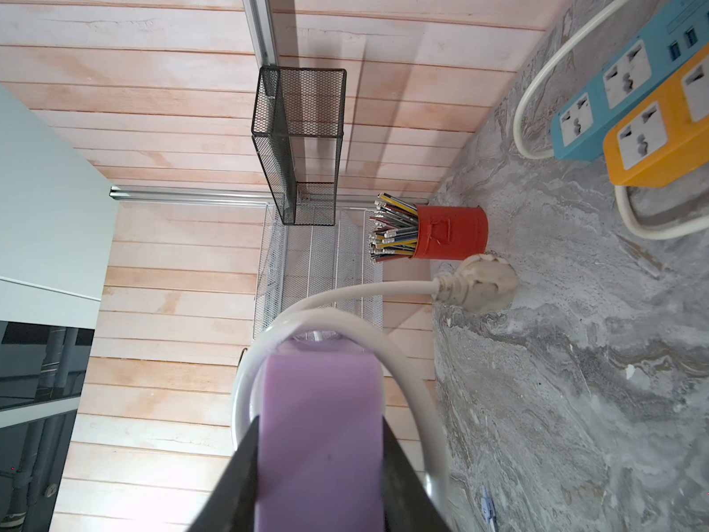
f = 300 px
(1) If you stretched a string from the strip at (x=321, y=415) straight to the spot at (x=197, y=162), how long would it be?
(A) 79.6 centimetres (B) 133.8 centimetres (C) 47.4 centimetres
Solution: A
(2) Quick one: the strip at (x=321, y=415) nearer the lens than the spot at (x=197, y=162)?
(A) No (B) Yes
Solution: B
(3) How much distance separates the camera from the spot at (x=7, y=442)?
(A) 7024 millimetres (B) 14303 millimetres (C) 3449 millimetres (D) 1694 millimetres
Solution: D
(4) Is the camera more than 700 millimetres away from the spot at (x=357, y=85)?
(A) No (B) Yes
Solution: A
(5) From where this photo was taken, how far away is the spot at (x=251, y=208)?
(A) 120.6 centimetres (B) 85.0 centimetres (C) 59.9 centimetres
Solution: B
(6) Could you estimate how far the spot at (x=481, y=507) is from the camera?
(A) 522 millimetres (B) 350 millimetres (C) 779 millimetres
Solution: A
